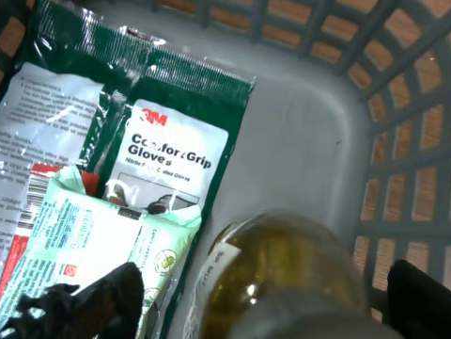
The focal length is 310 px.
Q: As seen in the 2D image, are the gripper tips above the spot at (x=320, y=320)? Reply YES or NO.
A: YES.
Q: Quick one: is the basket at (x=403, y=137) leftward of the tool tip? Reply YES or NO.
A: NO
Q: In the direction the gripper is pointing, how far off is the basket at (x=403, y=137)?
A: About 0.086 metres, forward only.
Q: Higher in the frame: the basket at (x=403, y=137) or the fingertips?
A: In the frame, the basket at (x=403, y=137) appears higher than the fingertips.
